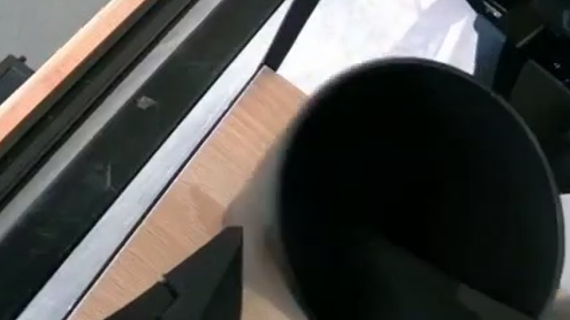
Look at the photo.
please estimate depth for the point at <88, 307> The point at <88, 307> sits 216 mm from the camera.
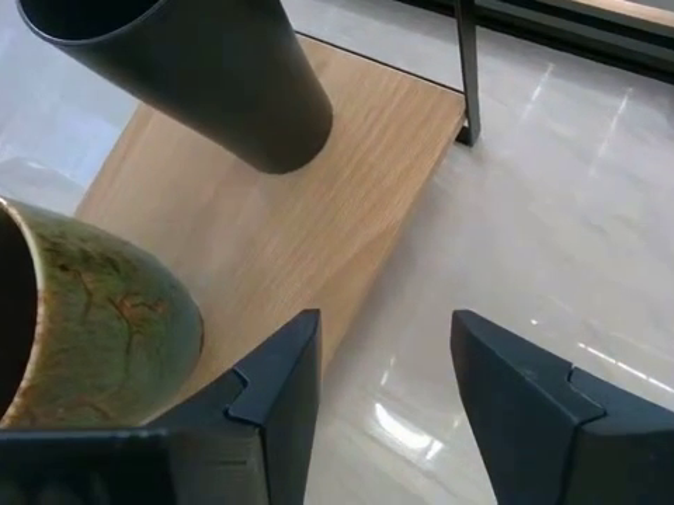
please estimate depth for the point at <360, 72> The point at <360, 72> sits 254 mm from the camera.
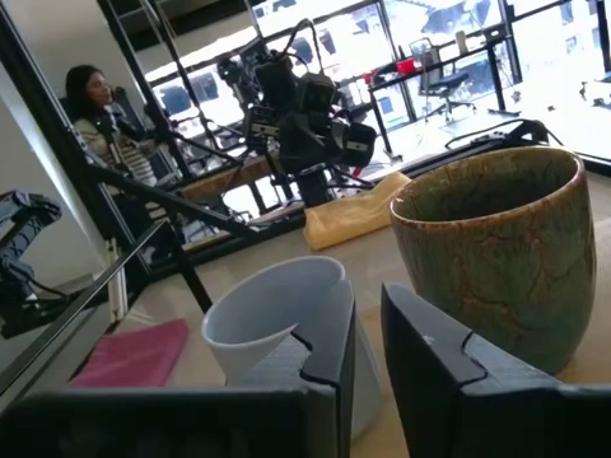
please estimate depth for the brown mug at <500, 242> The brown mug at <500, 242> sits 173 mm from the camera.
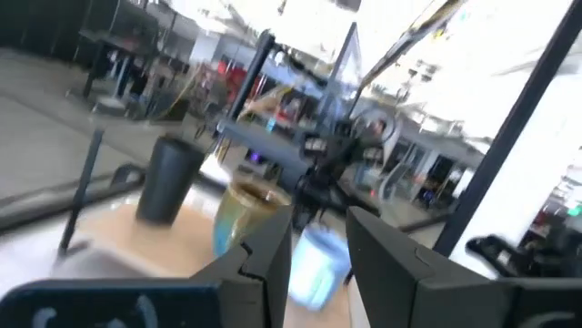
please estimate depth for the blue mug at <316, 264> The blue mug at <316, 264> sits 398 mm from the camera.
